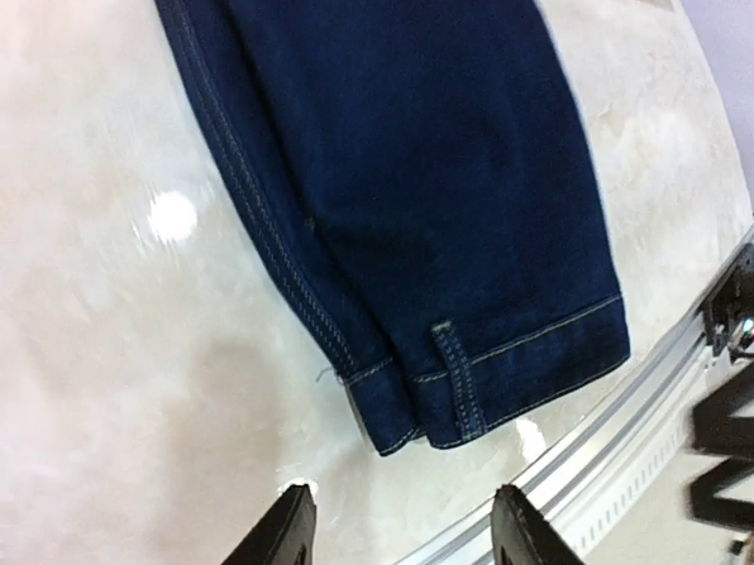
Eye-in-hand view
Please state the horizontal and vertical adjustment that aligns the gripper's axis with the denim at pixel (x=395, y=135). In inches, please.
left: 0.2 inches, up: 2.7 inches
